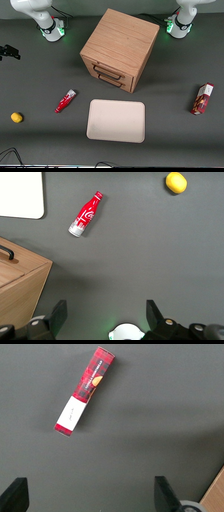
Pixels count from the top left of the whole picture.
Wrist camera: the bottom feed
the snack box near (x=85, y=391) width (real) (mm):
37
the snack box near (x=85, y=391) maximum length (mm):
210
